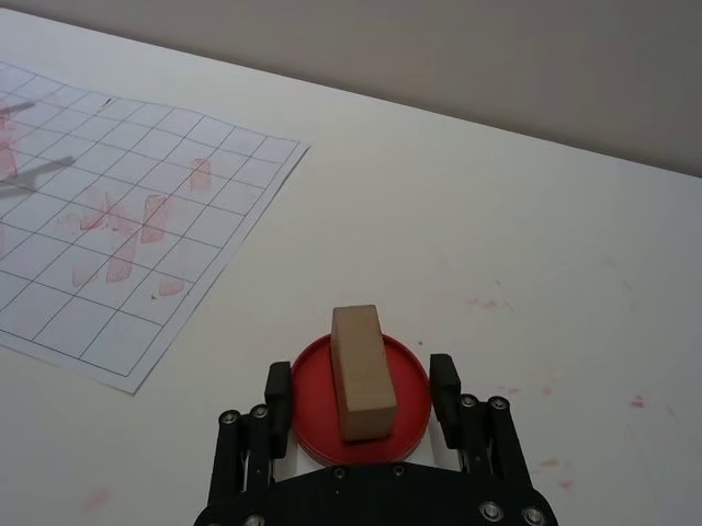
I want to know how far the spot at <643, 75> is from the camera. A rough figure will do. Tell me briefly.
About 303mm from the camera.
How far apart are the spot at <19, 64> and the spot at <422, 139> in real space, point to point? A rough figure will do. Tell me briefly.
approx 330mm
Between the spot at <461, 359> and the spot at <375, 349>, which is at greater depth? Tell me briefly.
Farther: the spot at <461, 359>
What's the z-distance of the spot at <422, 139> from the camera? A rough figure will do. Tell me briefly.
Estimated at 331mm.
